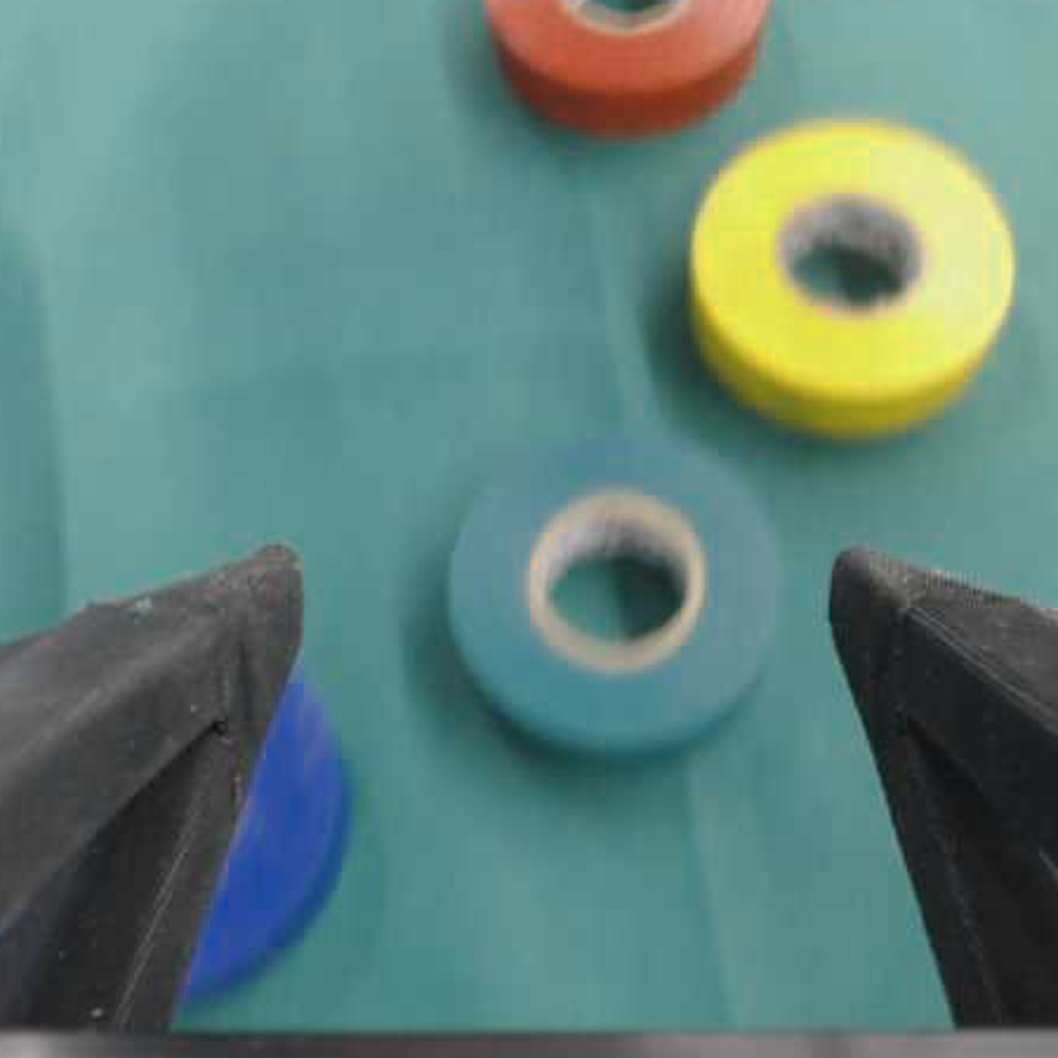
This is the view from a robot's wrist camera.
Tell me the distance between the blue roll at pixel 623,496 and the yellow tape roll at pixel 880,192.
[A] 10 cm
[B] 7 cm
A
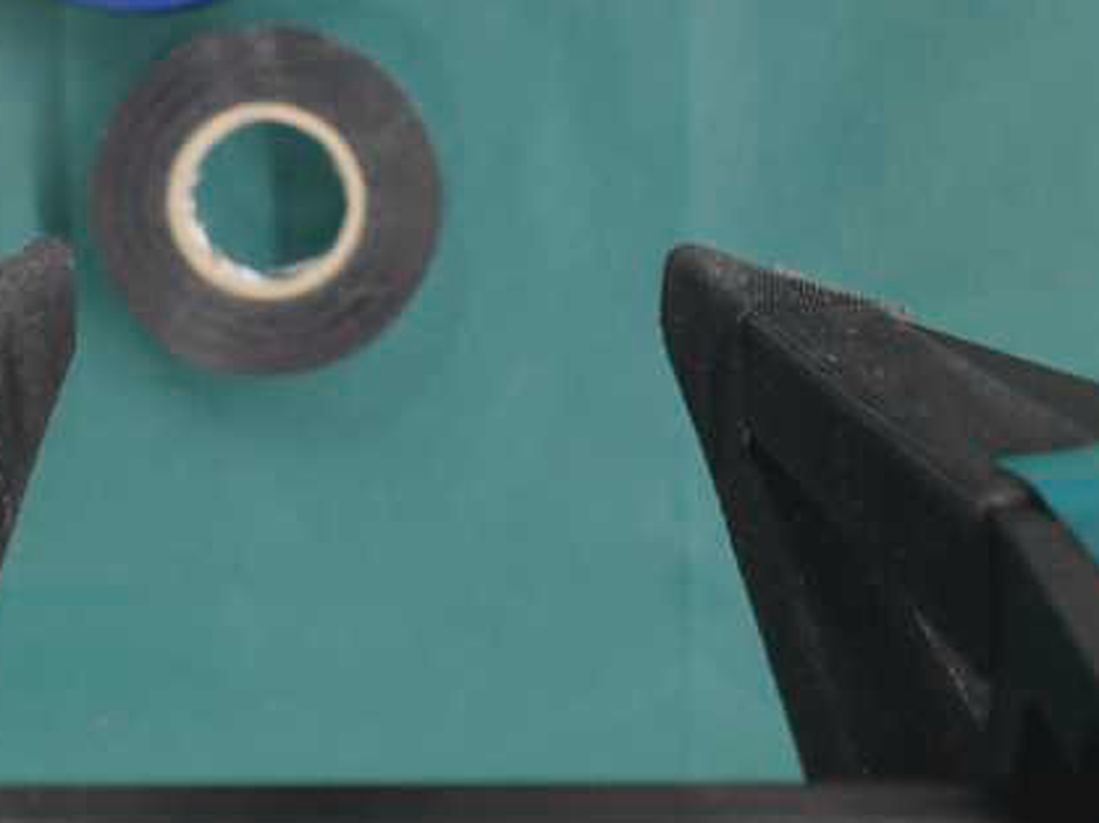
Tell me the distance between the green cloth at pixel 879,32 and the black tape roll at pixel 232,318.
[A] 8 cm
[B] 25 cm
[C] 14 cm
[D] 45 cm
C
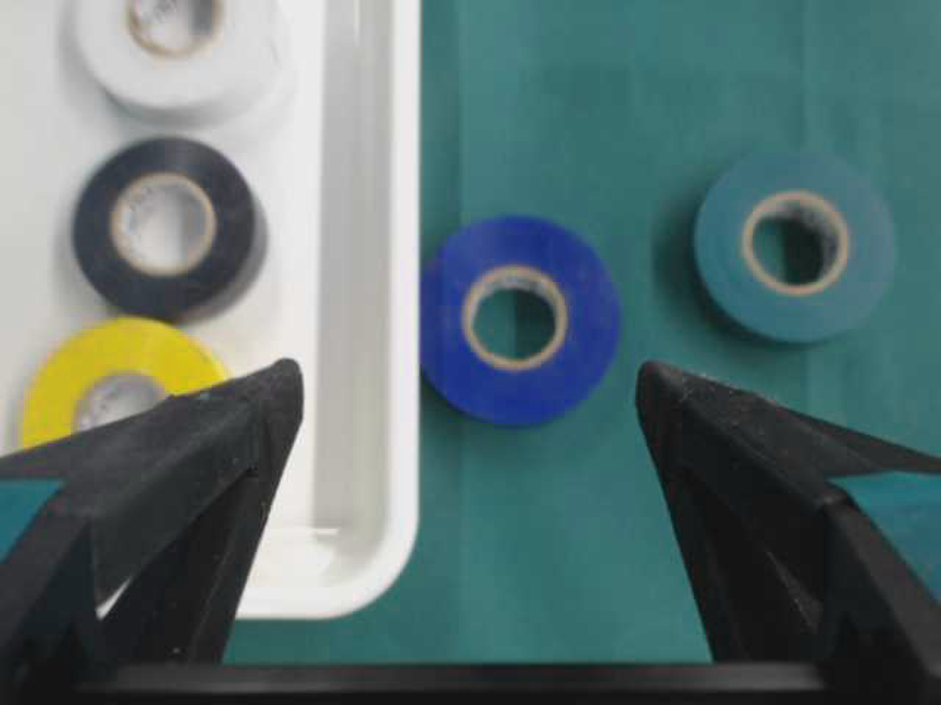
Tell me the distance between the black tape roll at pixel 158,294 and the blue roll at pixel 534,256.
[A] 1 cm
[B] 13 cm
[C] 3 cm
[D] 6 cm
B
